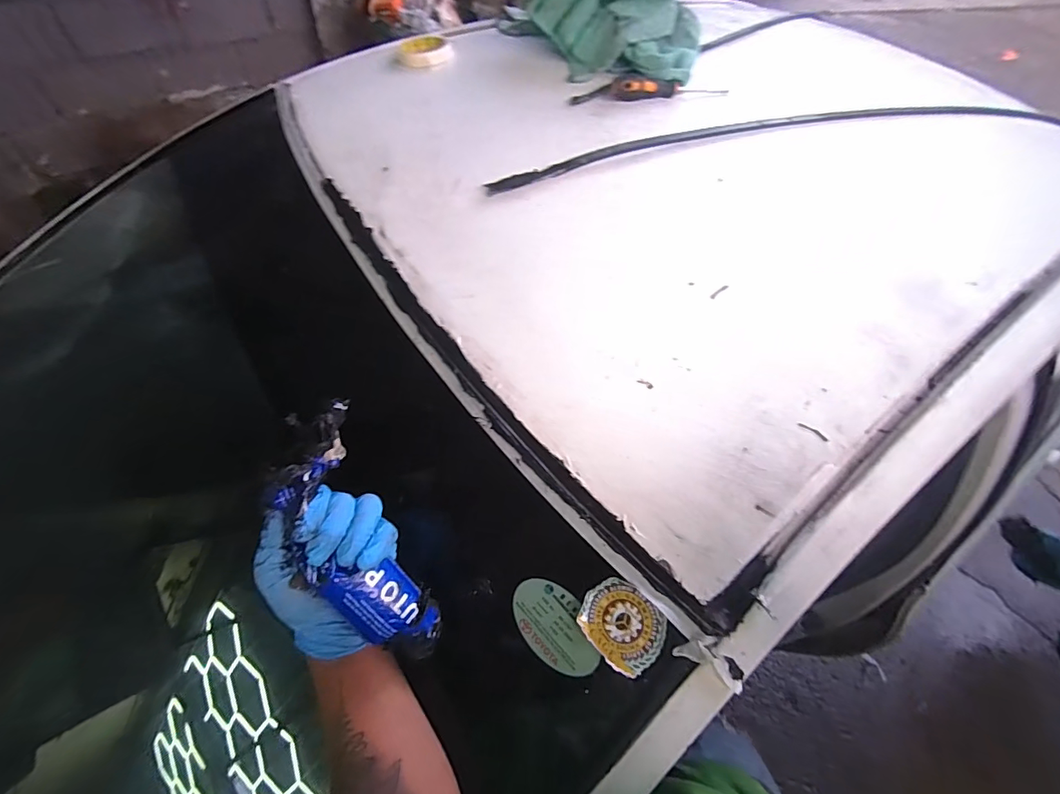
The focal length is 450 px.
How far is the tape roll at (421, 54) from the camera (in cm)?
80.0
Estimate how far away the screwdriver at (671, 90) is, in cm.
70.3
